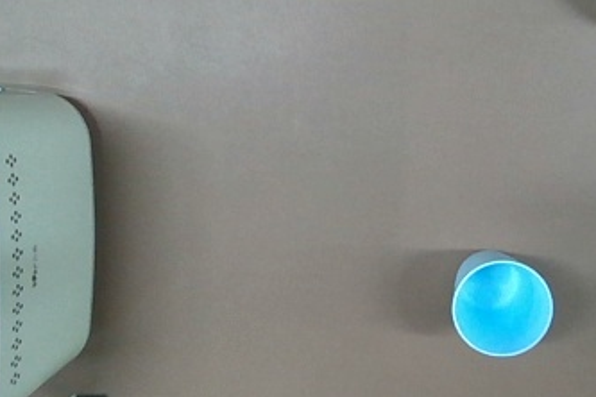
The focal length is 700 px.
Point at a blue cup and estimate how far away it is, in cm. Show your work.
Position in the image: (503, 303)
Endpoints: (455, 290), (550, 322)
Size in pixels = sqrt((550 - 455)^2 + (322 - 290)^2) = 100 px
Physical size: about 8.4 cm
Depth = focal length * physical size / size in pixels = 700 * 8.4 / 100 = 58.8 cm
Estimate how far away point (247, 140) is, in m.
0.617
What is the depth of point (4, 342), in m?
0.486
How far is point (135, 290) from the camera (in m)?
0.639
